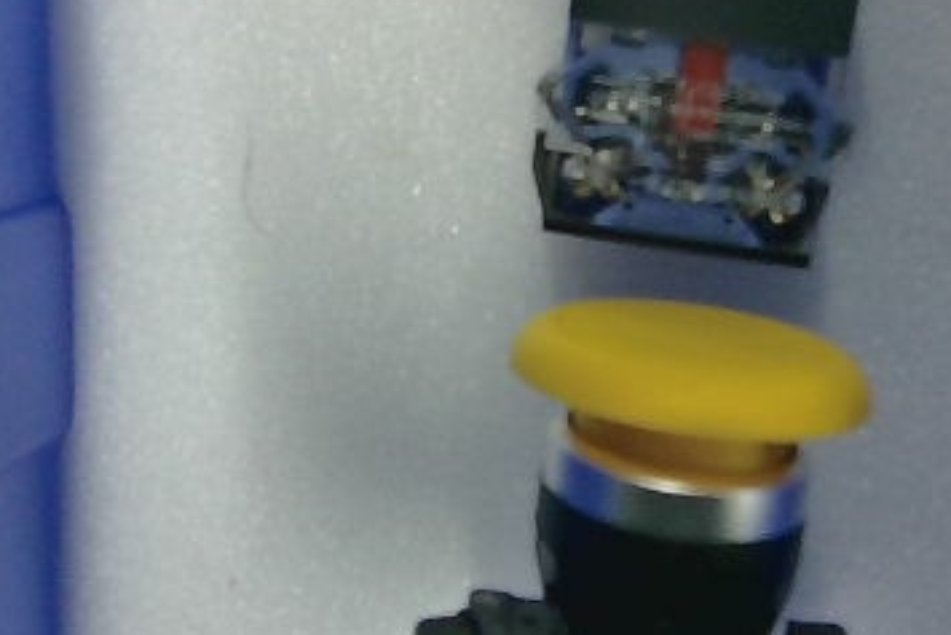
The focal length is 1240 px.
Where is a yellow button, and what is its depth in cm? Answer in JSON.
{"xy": [649, 363], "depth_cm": 13.2}
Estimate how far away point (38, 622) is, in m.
0.176
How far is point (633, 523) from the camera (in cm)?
12.7
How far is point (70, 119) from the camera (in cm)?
17.5
